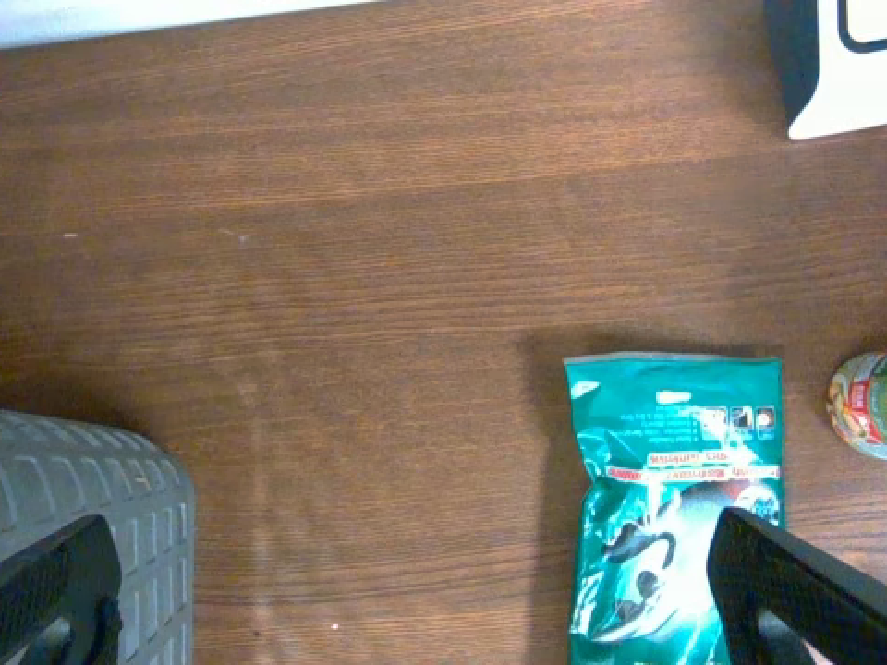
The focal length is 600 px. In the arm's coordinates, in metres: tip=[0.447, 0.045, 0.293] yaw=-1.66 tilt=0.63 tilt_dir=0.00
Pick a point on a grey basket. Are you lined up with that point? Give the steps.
Grey basket: at (10, 527)
Going straight down, the gripper lands at: (446, 462)
Offset right in the picture ≈ -0.139 m
Offset up in the picture ≈ -0.013 m
Picture right, in the arm's axes = (cos(yaw), sin(yaw)) = (cos(-1.66), sin(-1.66)) = (-0.089, -0.996)
Picture up, in the arm's axes = (-sin(yaw), cos(yaw)) = (0.996, -0.089)
Move = offset right × picture right + offset up × picture up = -0.139 × (-0.089, -0.996) + (-0.013) × (0.996, -0.089) = (-0.001, 0.140) m
Goal = tip + move = (0.447, 0.045) + (-0.001, 0.140) = (0.446, 0.185) m
Length of the move = √((-0.001)² + 0.140²) = 0.140 m
Lined up (within 0.02 m)? 0.140 ≥ 0.02, so no
